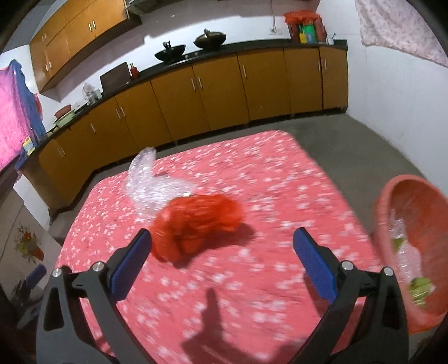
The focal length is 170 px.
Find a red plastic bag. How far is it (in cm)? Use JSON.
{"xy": [181, 228], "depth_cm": 17.6}
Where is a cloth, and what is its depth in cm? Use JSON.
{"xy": [243, 302], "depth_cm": 14.4}
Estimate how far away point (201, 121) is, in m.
1.500
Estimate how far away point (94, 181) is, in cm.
160.9
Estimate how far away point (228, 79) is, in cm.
127.2
